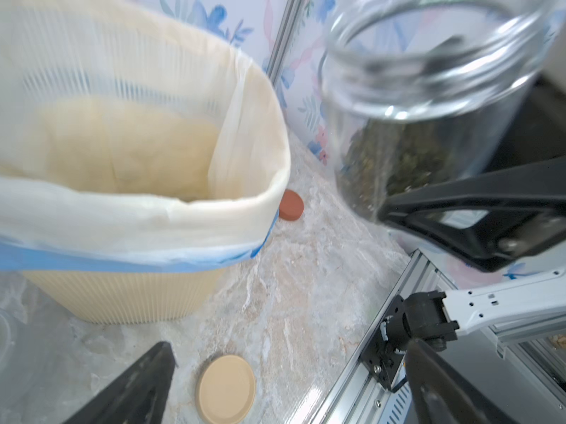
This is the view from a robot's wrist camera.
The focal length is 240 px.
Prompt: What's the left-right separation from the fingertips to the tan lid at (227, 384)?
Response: I'd say 91 millimetres to the left.

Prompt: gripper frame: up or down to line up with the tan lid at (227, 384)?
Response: Shift down.

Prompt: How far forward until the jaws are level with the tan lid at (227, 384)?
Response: About 143 millimetres.

